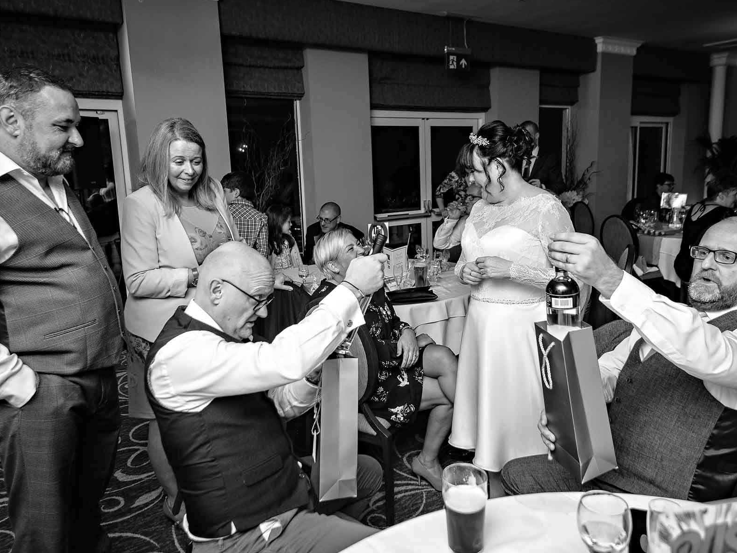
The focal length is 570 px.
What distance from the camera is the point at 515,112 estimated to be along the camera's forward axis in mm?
7115

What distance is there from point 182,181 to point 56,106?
2.11 feet

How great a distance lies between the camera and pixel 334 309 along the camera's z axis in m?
1.37

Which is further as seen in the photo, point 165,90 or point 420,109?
point 420,109

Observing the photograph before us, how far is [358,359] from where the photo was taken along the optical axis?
213 cm

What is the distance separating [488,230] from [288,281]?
4.30ft

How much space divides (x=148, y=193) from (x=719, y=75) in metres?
10.2

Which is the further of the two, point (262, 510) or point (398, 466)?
point (398, 466)

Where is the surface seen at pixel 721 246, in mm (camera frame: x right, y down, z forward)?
(980, -82, 1517)

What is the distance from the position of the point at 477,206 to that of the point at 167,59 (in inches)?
127

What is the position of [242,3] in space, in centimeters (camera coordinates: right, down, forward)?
(-108, -237, 496)

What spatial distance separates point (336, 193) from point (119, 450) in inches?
131

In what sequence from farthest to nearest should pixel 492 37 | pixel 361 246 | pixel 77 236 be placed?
1. pixel 492 37
2. pixel 361 246
3. pixel 77 236

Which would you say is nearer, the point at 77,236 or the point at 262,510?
the point at 262,510

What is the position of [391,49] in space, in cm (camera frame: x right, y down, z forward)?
(25, -238, 592)

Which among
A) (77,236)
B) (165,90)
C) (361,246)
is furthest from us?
(165,90)

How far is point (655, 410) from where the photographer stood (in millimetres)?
1504

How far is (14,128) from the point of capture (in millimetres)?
1700

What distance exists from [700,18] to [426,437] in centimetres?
665

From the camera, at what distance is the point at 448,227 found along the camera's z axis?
169 inches

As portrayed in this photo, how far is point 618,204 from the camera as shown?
27.5 feet

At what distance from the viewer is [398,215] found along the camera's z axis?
21.9 ft

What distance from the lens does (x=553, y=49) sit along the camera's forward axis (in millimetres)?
7222
